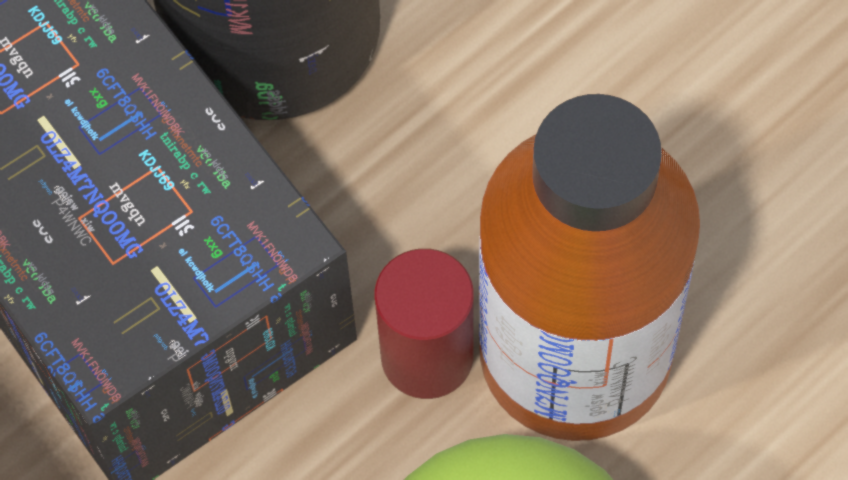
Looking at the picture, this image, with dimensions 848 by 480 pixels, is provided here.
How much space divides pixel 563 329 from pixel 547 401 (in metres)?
0.054

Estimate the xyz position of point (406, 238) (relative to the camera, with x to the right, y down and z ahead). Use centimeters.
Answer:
(-0.5, 0.0, 68.0)

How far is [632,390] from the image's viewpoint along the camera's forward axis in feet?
2.055

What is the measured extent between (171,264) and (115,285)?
1.5 cm

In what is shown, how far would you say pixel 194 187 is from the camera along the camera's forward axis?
0.617 metres

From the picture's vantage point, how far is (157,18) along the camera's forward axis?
2.092 ft

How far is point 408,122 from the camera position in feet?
2.282

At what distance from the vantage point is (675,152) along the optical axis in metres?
0.690

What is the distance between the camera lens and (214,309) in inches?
23.72

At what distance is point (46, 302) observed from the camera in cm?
60.4

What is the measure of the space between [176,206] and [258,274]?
1.17 inches

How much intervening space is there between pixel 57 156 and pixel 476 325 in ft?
0.429

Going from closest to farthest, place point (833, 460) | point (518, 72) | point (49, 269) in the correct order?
point (49, 269) → point (833, 460) → point (518, 72)

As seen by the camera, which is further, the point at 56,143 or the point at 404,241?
the point at 404,241

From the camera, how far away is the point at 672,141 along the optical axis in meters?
0.691

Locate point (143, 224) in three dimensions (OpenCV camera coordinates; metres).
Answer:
(-0.074, -0.004, 0.613)

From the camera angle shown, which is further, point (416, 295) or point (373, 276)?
point (373, 276)
